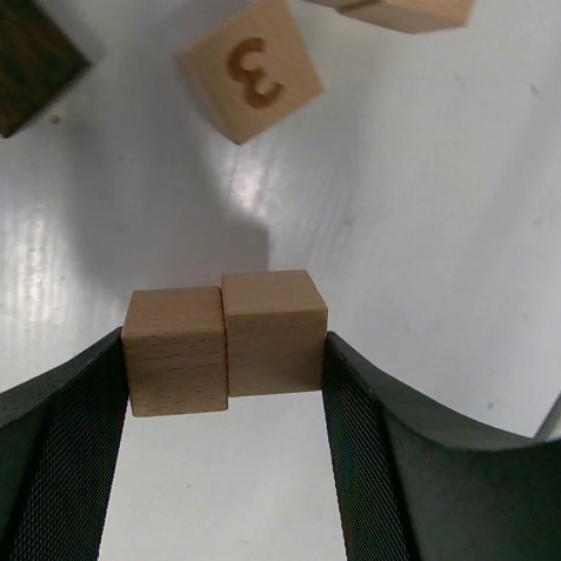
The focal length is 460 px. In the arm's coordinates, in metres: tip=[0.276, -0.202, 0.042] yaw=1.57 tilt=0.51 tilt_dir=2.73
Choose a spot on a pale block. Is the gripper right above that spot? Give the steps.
Pale block: pixel (274, 311)
Going straight down, the gripper lands at: (227, 339)
Offset right in the picture: about 0.011 m
Offset up in the picture: about 0.016 m
Picture right, in the arm's axes = (cos(yaw), sin(yaw)) = (cos(1.57), sin(1.57)) = (0.001, 1.000)
Picture up, in the arm's axes = (-sin(yaw), cos(yaw)) = (-1.000, 0.001)
Move = offset right * picture right + offset up * picture up = 0.011 * (0.001, 1.000) + 0.016 * (-1.000, 0.001) = (-0.016, 0.011) m
New position = tip + move = (0.276, -0.202) + (-0.016, 0.011) = (0.260, -0.191) m
Length of the move = sqrt((-0.016)^2 + 0.011^2) = 0.019 m
Lined up (within 0.02 m)? 0.019 < 0.02, so yes
